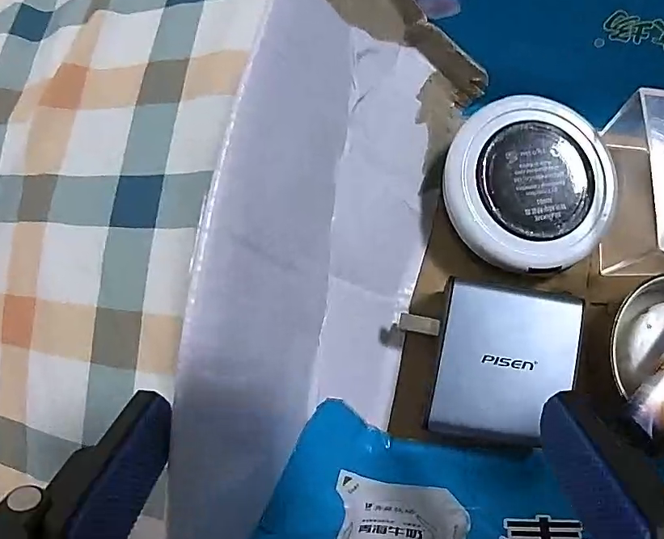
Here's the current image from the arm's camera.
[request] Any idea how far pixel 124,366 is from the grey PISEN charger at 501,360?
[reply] Approximately 18.0 centimetres
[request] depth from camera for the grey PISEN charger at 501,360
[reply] Approximately 17.0 centimetres
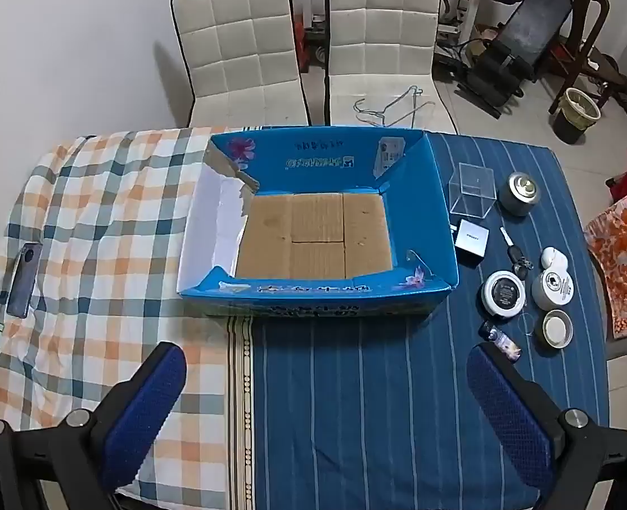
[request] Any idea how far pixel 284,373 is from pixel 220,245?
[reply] Approximately 21.5 centimetres
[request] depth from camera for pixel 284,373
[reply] Approximately 46.6 centimetres
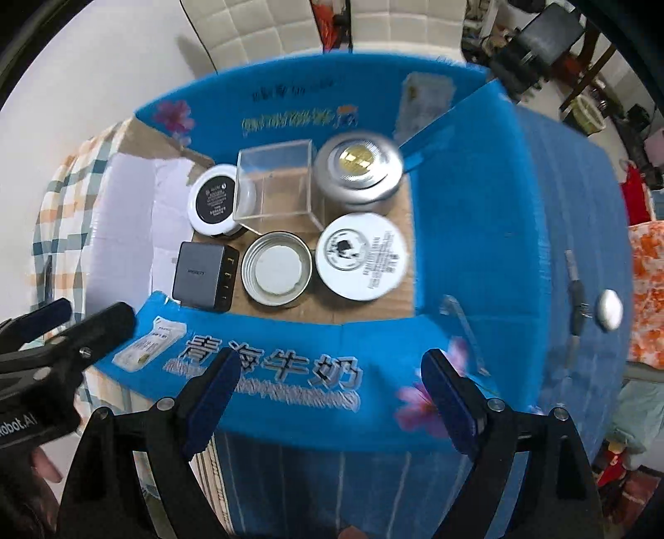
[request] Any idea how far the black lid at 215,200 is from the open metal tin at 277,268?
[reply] Approximately 9.2 centimetres
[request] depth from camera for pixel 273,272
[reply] Approximately 19.1 centimetres
